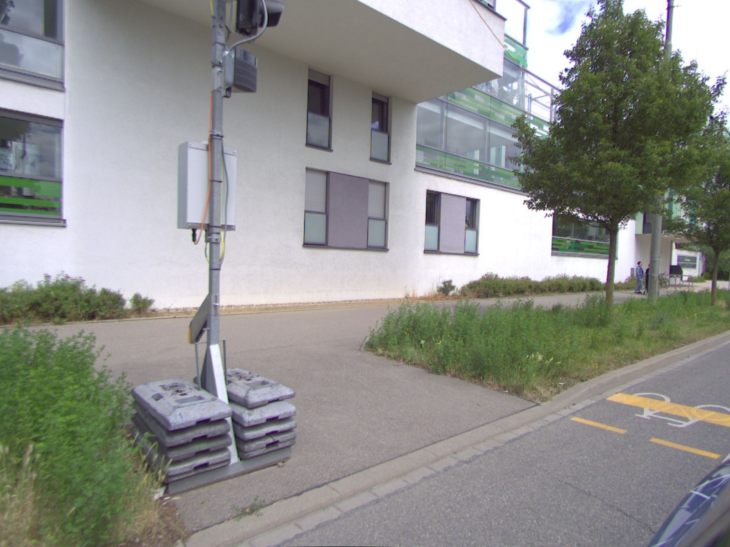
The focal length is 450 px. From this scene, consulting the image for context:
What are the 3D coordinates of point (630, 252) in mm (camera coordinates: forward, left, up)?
(31216, -17670, 1340)

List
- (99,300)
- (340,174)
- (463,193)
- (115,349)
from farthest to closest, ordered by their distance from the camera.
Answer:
(463,193), (340,174), (99,300), (115,349)

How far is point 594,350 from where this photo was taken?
7518 mm

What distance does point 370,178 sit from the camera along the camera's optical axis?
15.1m

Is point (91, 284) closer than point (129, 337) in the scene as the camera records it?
No

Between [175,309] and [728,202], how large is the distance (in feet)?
61.5

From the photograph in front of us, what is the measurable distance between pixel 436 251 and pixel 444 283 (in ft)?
4.04

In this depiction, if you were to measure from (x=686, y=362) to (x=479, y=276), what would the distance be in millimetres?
11657

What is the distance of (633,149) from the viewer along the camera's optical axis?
387 inches

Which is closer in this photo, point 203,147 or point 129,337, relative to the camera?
point 203,147

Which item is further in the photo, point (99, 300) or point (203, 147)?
point (99, 300)

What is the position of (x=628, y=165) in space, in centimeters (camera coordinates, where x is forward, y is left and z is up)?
(934, -527, 209)

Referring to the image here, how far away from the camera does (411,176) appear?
53.5ft

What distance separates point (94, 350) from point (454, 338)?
530 cm

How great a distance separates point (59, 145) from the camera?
30.1 feet

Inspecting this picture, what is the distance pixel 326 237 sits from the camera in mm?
13936

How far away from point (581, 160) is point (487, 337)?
579 cm

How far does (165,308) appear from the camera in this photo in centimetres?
1063

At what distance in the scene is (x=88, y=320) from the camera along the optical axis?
327 inches

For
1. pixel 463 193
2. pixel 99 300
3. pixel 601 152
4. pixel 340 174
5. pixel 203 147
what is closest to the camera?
pixel 203 147

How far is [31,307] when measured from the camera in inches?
304

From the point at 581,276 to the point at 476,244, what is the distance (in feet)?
27.1

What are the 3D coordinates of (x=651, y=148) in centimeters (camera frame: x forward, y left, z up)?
(928, -568, 239)
